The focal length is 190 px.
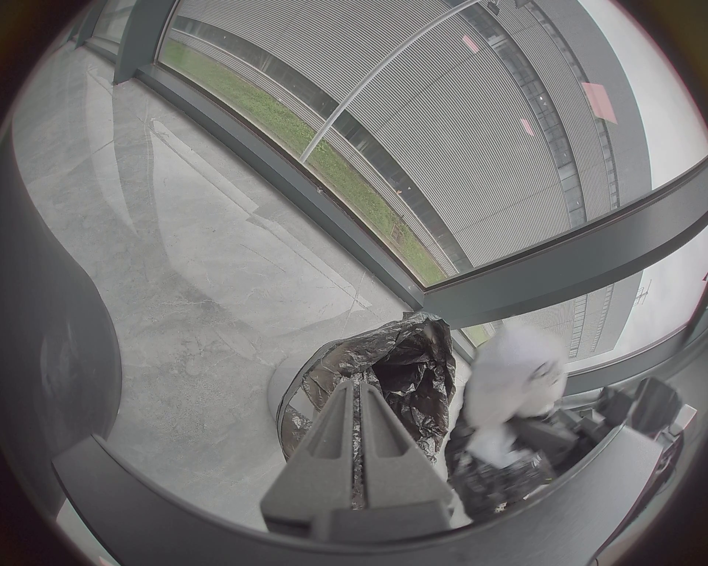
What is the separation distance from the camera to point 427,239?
0.560 meters

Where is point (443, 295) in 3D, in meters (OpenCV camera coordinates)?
(0.303, 0.040, 0.608)

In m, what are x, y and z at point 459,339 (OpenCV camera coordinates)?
(0.510, 0.271, 0.831)

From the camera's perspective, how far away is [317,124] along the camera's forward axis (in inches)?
15.78

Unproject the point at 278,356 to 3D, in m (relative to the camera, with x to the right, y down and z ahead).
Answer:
(-0.152, 0.146, 0.354)

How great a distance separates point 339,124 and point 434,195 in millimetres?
303

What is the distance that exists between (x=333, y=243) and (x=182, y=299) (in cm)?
39.5

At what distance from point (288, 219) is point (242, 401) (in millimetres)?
422

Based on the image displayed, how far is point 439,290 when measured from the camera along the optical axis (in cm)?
63.2

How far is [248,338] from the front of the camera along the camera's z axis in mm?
327

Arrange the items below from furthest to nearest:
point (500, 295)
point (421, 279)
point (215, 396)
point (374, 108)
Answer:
point (421, 279) → point (500, 295) → point (374, 108) → point (215, 396)

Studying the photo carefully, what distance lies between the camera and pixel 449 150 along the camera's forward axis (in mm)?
365

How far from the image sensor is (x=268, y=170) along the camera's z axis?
41.0cm

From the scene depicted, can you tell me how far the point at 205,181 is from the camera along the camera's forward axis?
0.332 metres

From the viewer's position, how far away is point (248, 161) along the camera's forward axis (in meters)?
0.396

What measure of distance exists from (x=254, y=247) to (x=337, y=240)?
231 mm

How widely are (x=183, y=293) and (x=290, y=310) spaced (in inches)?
8.52

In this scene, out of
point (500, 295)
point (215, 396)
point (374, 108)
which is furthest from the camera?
point (500, 295)

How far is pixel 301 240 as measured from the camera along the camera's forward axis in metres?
0.474

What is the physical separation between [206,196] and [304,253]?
0.878 ft

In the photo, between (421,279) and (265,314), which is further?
(421,279)

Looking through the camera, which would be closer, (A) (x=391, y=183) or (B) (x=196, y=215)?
(B) (x=196, y=215)
